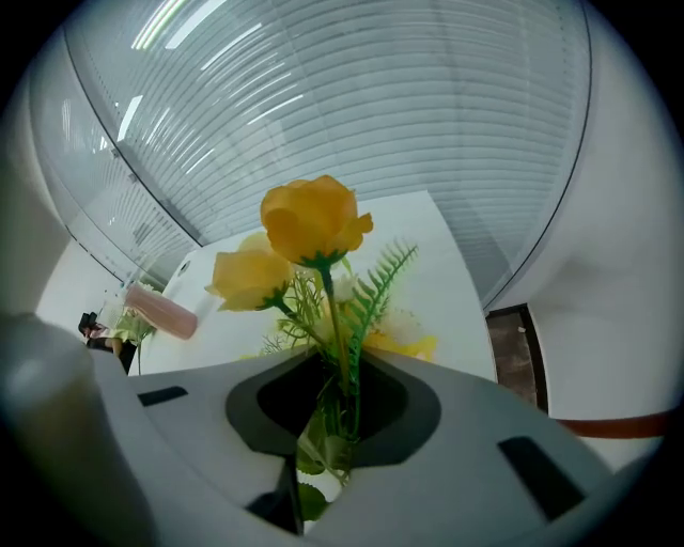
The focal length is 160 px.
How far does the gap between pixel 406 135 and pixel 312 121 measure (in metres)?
0.148

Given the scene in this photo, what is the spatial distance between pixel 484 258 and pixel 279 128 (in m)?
0.575

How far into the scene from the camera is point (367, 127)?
20.0 centimetres

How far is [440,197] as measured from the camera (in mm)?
271

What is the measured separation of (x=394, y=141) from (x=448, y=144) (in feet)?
0.298

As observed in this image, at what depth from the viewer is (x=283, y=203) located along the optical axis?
0.064m

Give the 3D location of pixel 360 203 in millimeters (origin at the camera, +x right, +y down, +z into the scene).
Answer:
(38, -123, 289)

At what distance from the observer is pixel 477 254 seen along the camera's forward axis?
366 mm

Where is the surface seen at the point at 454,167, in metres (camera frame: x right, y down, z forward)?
(0.201, -0.179, 0.221)

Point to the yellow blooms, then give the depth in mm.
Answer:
(313, 219), 66 mm

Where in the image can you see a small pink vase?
(160,313)

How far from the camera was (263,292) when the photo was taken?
78 millimetres

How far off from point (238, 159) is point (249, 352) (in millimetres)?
340

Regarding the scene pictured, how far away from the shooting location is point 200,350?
20.6 cm

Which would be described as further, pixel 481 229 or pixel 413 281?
pixel 481 229

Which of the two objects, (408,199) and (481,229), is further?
(481,229)

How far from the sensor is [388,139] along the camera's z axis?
0.688ft

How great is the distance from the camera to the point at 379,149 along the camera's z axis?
0.737 ft

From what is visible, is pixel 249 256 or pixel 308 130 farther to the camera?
pixel 308 130
